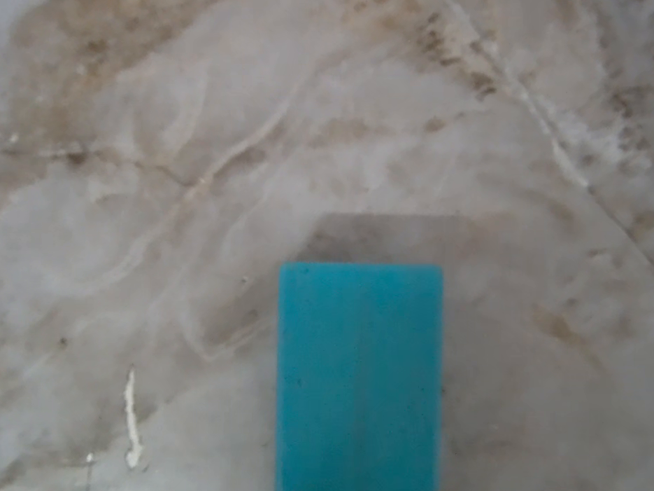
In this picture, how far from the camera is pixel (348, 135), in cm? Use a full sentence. From the viewpoint of this photo, pixel (348, 135) is 9.8 centimetres away.
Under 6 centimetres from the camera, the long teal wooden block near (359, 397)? No.
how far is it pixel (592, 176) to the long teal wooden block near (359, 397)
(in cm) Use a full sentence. Measured point to point, pixel (592, 176) and the long teal wooden block near (359, 397) are 6.3 centimetres apart.
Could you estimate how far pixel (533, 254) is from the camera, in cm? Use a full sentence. Pixel (533, 254) is at a depth of 9.4 centimetres.
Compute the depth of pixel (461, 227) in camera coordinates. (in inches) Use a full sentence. Measured from the camera, pixel (461, 227) is 3.8 inches away.
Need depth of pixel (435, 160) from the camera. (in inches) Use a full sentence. The camera is separated from pixel (435, 160) by 3.8 inches.
